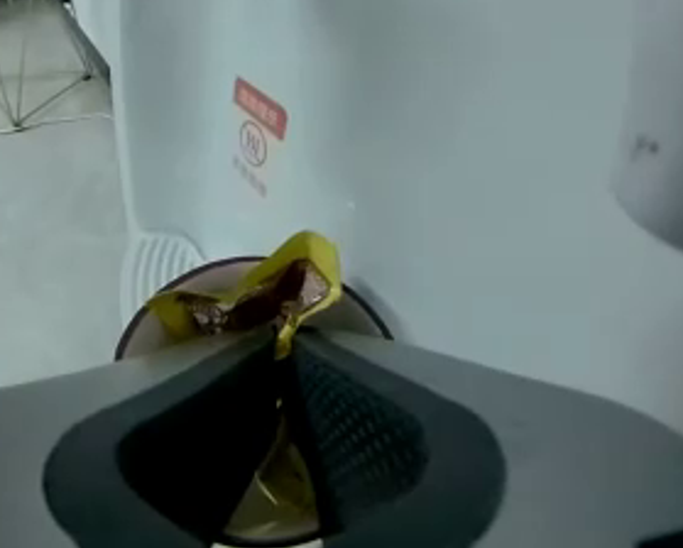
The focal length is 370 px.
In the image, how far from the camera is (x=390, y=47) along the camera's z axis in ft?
0.256

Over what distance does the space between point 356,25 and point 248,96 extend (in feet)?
0.190

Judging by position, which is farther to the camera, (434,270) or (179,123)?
(179,123)

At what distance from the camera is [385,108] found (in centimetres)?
8.8

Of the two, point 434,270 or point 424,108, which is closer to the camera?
point 424,108

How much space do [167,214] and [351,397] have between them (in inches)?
6.62

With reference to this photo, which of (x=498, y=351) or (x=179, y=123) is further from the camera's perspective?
(x=179, y=123)

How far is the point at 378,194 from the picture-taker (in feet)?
0.338

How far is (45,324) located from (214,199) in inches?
25.74

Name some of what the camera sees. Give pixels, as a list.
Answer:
- white water dispenser (473, 6)
- round dark cup (150, 333)

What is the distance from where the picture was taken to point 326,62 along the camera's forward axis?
9.2 centimetres

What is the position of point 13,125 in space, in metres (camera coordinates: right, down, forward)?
(-1.024, -0.386, 0.819)

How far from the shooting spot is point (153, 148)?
173 millimetres

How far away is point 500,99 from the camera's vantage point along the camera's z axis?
69 millimetres

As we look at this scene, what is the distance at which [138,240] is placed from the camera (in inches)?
8.72

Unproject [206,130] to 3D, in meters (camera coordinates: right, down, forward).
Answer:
(-0.062, -0.064, 0.154)

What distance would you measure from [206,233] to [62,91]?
4.437 ft

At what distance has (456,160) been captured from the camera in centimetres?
8.2
